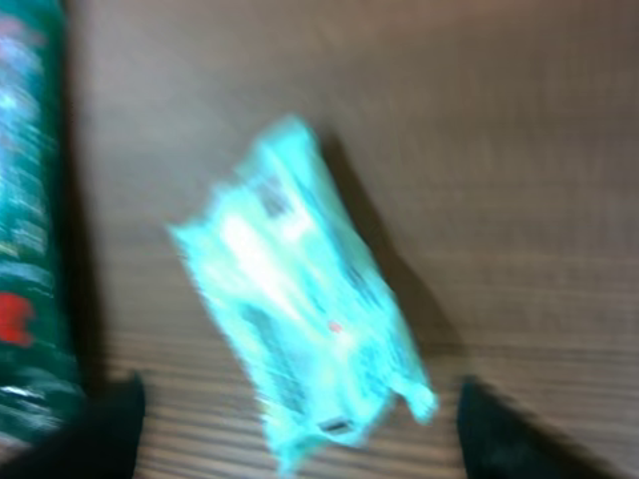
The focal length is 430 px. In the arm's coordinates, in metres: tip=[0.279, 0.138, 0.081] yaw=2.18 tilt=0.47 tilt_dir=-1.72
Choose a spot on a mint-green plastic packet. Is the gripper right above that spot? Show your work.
Mint-green plastic packet: pixel (297, 297)
Going straight down, the gripper lands at: (366, 313)
Gap right in the image ≈ -0.027 m
Gap up in the image ≈ 0.004 m
Image right, in the arm's axes = (cos(yaw), sin(yaw)) = (cos(2.18), sin(2.18)) = (-0.572, 0.820)
Image up, in the arm's axes = (-sin(yaw), cos(yaw)) = (-0.820, -0.572)
Move = gap right * image right + gap up * image up = -0.027 * (-0.572, 0.820) + 0.004 * (-0.820, -0.572) = (0.012, -0.024) m
Target = tip + move = (0.279, 0.138) + (0.012, -0.024) = (0.291, 0.114) m
Length of the move = sqrt(0.012^2 + (-0.024)^2) = 0.027 m
Lined up (within 0.02 m)? 0.027 >= 0.02, so no
